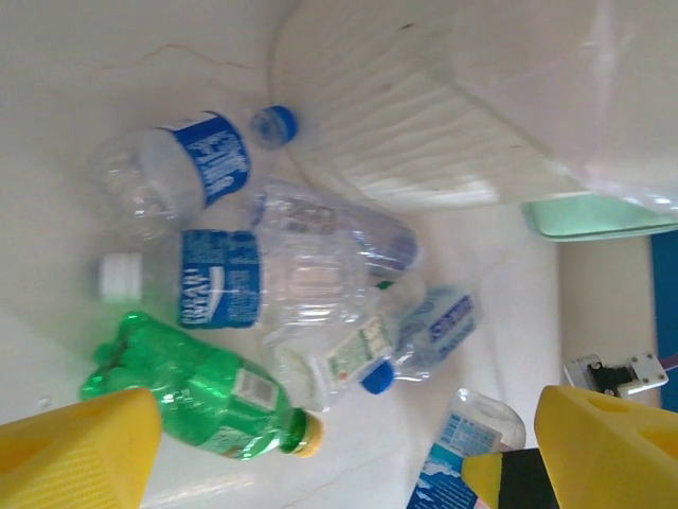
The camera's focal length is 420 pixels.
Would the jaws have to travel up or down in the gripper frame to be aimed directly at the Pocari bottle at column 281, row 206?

down

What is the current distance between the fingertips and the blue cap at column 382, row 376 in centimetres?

27.5

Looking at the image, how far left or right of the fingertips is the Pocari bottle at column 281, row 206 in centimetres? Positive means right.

-4.4

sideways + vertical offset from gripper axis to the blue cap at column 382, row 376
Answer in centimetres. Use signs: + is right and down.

(3.4, 17.8)

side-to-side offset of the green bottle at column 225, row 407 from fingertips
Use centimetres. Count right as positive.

-6.8

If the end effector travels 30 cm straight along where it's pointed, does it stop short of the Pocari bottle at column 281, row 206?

No.

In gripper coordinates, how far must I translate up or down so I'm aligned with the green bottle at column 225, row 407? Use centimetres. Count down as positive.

11.1

